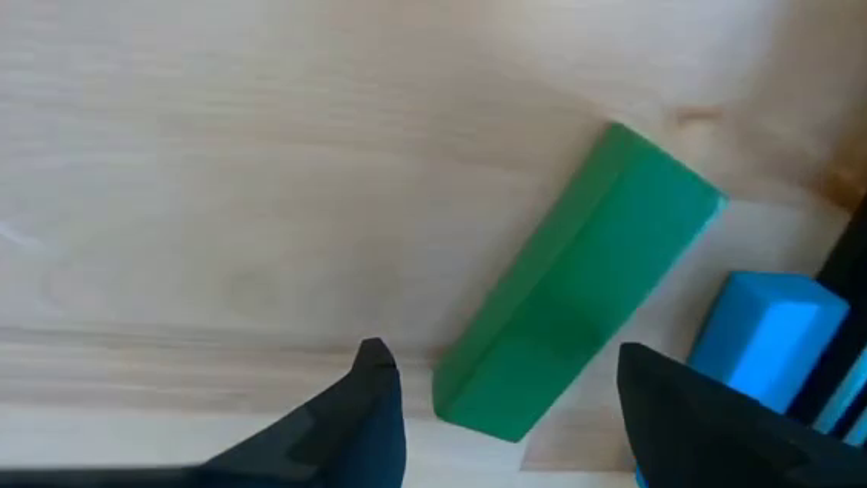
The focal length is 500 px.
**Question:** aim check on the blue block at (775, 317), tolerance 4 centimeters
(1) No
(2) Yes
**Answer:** 1

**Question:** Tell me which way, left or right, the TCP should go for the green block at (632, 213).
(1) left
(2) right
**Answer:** 2

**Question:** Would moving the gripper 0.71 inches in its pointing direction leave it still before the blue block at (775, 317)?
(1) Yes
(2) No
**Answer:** 2

